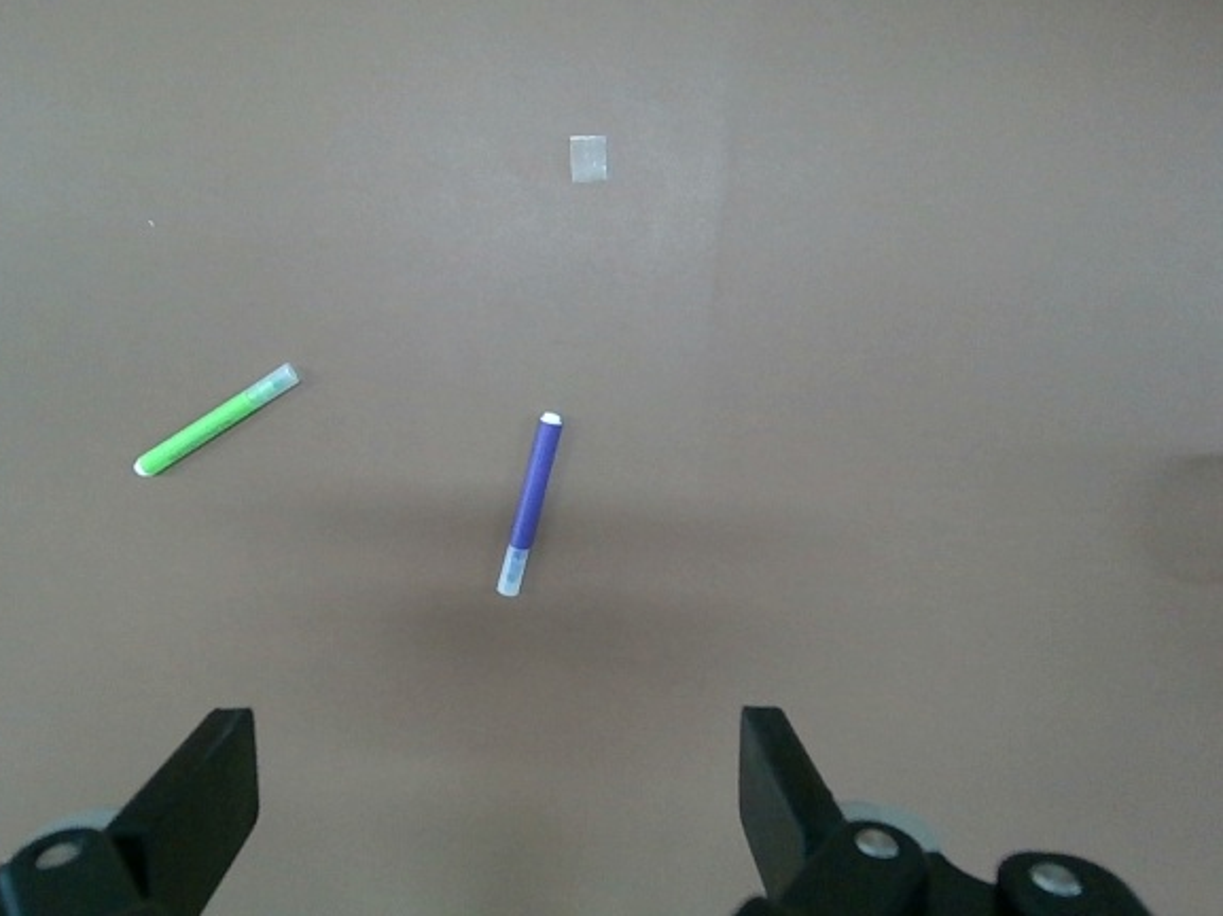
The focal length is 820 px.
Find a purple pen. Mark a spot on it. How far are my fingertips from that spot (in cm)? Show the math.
Where the fingertips would meet: at (499, 726), depth ≈ 16.4 cm
Purple pen: at (547, 433), depth ≈ 56.8 cm
Forward = object depth − fingertip depth = 56.8 − 16.4 = 40.4 cm
Right of the fingertips ≈ 0.8 cm
Down from the fingertips ≈ -5.0 cm
Straight-line distance = √(forward² + right² + down²) = √(40.4² + 0.8² + (-5.0)²) = 40.7 cm
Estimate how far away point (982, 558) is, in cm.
57.8
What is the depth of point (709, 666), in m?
0.591
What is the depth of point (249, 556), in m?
0.589
